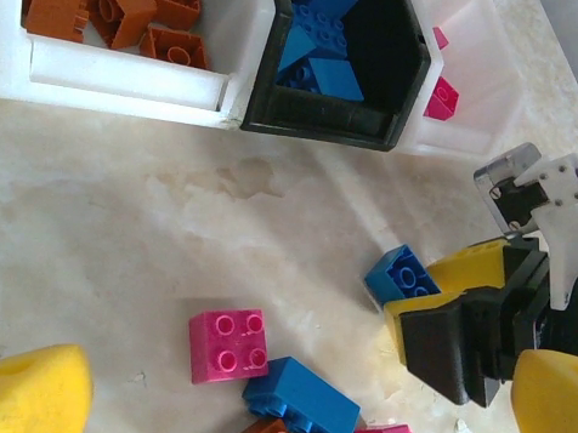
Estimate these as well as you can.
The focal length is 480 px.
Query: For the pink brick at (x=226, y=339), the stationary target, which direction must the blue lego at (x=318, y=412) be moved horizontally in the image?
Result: Left.
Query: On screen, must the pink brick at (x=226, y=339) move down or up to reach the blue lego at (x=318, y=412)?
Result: Down.
